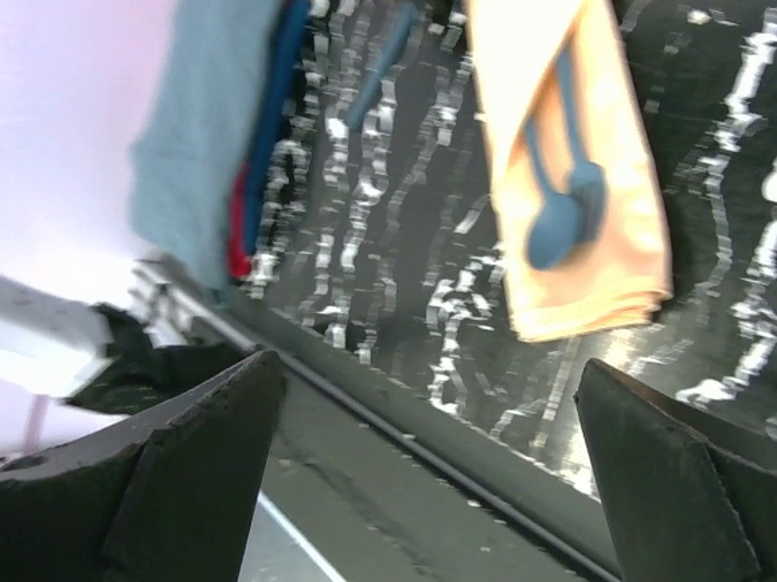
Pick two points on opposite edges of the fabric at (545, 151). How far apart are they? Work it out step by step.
Real size ≈ 8.9 cm
Opposite edges: (489, 160), (643, 136)
Size in pixels = sqrt((643 - 489)^2 + (160 - 136)^2) = 156 px
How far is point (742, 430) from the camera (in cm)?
9.4
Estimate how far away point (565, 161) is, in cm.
29.6
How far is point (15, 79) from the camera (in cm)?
58.7
